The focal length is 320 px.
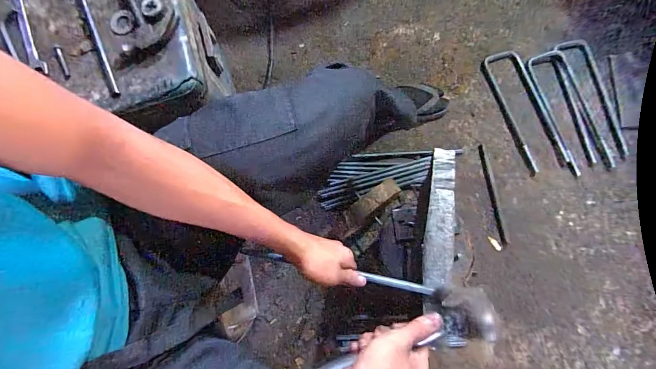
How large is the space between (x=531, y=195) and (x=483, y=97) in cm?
30.1

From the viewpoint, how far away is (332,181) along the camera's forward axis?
87.1 centimetres

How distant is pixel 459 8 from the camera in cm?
98.3

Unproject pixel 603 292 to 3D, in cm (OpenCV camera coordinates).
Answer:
(70.9, 27.8, 83.3)

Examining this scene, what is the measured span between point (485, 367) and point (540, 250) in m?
0.334

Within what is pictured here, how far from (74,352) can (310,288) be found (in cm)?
60.8

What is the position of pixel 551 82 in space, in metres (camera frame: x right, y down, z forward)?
(0.642, -0.293, 0.929)

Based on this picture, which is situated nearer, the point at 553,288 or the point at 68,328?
the point at 68,328

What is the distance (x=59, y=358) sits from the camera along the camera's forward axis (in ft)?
0.820

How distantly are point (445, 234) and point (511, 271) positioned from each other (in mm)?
468

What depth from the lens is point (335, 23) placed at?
978 millimetres

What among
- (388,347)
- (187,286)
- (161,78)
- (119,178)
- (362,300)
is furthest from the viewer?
(362,300)

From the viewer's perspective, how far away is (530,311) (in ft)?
2.697

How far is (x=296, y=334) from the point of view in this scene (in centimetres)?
81.0

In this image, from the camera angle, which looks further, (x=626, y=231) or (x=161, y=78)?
(x=626, y=231)

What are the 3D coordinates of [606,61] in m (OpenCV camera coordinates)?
(0.807, -0.358, 0.938)

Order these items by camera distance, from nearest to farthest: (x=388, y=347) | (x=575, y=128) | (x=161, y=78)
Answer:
(x=388, y=347), (x=161, y=78), (x=575, y=128)

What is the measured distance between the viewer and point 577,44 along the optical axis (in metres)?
0.947

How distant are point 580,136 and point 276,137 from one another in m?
0.923

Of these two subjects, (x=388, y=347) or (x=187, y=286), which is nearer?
(x=388, y=347)

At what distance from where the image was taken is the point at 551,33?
0.953 meters

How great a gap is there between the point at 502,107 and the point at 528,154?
150mm

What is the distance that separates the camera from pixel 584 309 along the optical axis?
82.4cm
